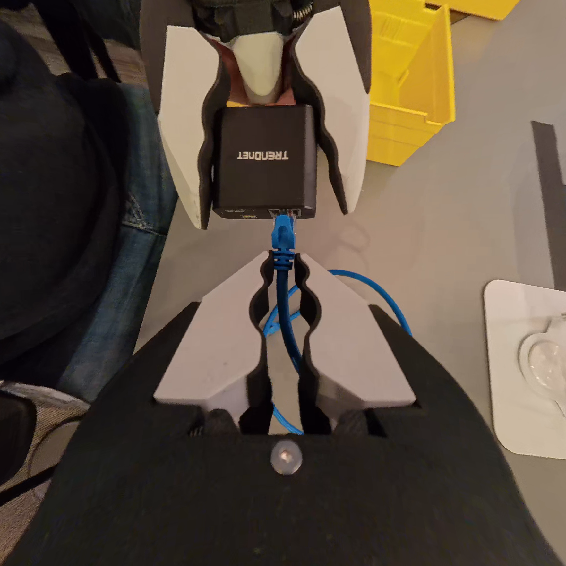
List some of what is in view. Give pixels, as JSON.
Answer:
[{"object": "blue ethernet cord", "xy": [287, 307]}]

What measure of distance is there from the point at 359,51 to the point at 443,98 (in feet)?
0.98

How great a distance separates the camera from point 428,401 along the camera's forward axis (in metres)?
0.06

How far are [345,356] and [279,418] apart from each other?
25.8 cm

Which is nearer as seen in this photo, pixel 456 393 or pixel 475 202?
pixel 456 393

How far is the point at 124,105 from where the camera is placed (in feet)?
1.17

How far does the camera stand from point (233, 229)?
13.83 inches

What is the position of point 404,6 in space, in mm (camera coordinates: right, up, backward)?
(177, 400, -368)

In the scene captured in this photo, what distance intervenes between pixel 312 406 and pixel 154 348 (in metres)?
0.27

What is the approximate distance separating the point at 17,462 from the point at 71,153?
27.6cm

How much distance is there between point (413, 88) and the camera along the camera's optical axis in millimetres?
407

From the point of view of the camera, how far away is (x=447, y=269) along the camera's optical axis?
0.38 m

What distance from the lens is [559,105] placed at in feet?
1.64

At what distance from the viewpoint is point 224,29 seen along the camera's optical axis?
12.4 centimetres

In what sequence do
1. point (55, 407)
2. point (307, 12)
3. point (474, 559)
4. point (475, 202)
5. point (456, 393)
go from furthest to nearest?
1. point (475, 202)
2. point (55, 407)
3. point (307, 12)
4. point (456, 393)
5. point (474, 559)

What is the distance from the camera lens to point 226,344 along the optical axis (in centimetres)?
7.8

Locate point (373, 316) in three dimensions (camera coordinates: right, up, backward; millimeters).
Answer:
(32, -12, -89)

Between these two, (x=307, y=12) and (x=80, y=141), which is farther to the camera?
(x=80, y=141)
